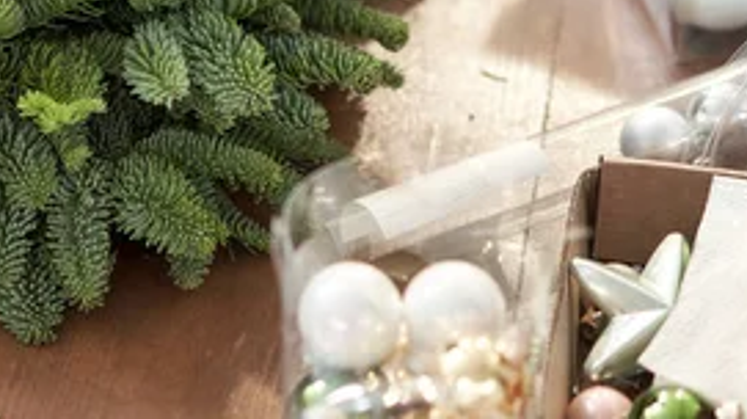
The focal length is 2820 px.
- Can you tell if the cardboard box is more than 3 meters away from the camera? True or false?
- false
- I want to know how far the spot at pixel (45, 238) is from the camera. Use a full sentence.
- In camera coordinates, the spot at pixel (45, 238) has a depth of 1.33 meters.
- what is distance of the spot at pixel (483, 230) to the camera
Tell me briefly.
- The depth at the spot at pixel (483, 230) is 1.25 meters.
